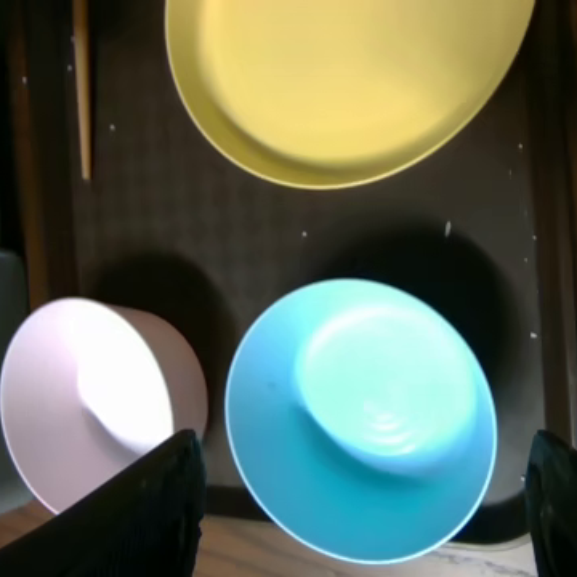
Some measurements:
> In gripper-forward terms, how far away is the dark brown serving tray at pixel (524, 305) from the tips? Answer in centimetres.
Around 13.9 centimetres to go.
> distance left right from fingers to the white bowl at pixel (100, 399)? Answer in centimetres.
16.0 centimetres to the left, roughly.
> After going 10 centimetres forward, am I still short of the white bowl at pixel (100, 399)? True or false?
True.
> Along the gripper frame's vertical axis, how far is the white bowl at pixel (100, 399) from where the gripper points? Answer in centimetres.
In gripper coordinates, the vertical correction needed to align with the white bowl at pixel (100, 399) is 12.4 centimetres down.
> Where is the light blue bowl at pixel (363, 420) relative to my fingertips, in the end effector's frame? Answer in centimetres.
The TCP reaches the light blue bowl at pixel (363, 420) after a tool-frame translation of 0.1 centimetres to the right, 10.0 centimetres down and 13.9 centimetres forward.
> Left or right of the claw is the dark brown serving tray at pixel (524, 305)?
Right, as far as I can tell.
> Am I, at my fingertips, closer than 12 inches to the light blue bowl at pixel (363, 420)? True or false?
True.
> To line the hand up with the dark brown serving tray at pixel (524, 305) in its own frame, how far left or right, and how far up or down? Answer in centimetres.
It's 7.4 centimetres to the right and 3.4 centimetres down.
